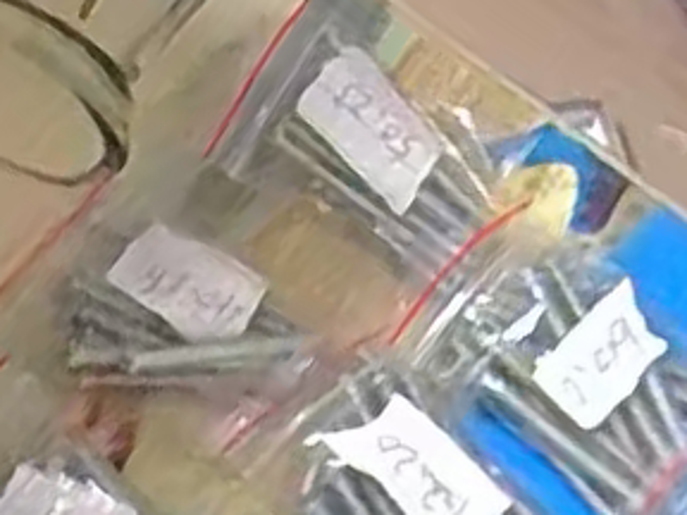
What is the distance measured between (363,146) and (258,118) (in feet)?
0.08

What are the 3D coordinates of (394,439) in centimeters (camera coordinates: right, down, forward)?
(1.0, 3.6, 27.5)

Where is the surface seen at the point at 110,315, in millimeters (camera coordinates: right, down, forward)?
(-50, 13, 293)

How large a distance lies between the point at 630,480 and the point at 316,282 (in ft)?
0.25

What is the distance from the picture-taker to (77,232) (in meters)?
0.30

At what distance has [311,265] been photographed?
30.5 cm

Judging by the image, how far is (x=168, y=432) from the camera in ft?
0.94

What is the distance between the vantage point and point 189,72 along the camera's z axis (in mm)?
322

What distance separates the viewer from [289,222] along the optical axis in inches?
12.13

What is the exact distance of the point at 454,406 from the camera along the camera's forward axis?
29.2cm

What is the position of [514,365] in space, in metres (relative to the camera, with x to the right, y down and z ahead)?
(0.034, 0.022, 0.293)

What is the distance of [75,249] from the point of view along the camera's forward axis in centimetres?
30.2

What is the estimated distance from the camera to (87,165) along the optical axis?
31.2 centimetres

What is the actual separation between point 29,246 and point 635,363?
131 millimetres

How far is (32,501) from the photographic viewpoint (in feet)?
0.87

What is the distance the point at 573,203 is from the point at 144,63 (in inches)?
4.09

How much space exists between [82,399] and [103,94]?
0.251 feet

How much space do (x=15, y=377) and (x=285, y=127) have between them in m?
0.08
